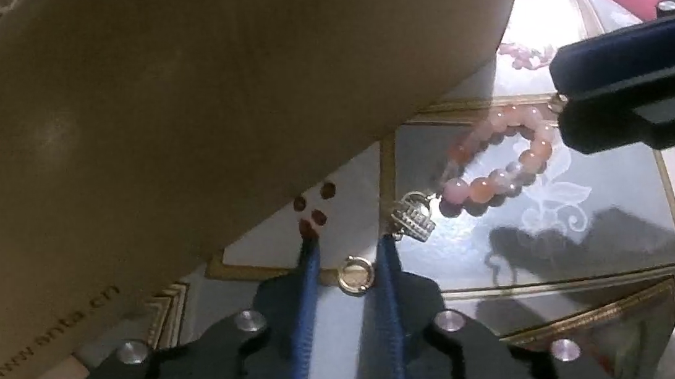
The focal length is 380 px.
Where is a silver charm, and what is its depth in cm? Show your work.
Position in the image: (413, 217)
Endpoints: (390, 212), (433, 218)
Size in pixels = √((433 − 390)² + (218 − 212)²) = 43 px
Actual size ≈ 1.6 cm
Depth = focal length × actual size ÷ size in pixels = 380 × 1.6 ÷ 43 = 14.1 cm
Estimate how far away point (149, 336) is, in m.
0.111
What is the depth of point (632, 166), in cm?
14.4
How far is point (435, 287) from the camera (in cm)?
9.6
